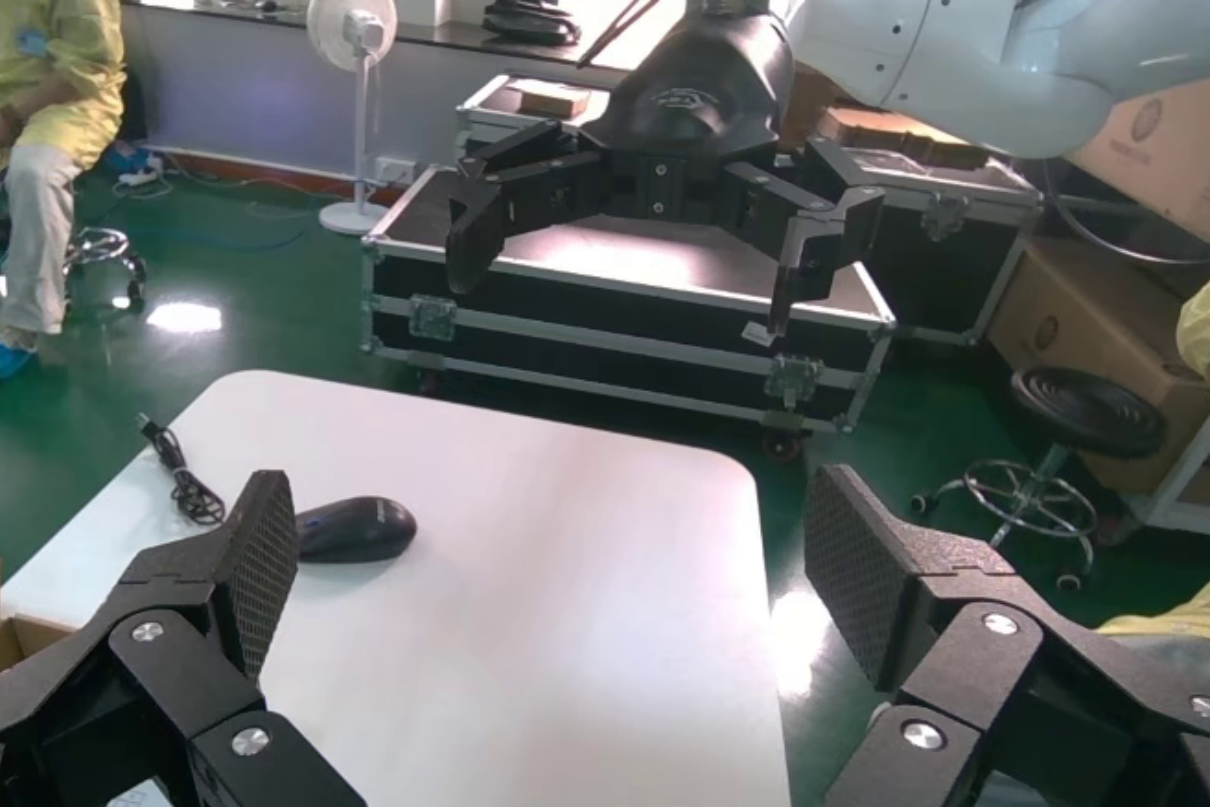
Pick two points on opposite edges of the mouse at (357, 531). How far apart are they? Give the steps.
True size ≈ 5.4 cm
Opposite edges: (357, 496), (357, 562)
Size in the image = 562 - 496 = 66 px
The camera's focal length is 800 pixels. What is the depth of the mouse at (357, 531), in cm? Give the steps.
Distance from the camera = focal length · true size / size in the image = 800 · 5.4 / 66 = 65.5 cm
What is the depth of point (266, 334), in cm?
244.3
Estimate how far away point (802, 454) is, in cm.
212.7
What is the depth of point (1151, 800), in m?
0.093
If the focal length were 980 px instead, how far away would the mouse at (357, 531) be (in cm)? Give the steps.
Distance from the camera = focal length · true size / size in the image = 980 · 5.4 / 66 = 80.2 cm
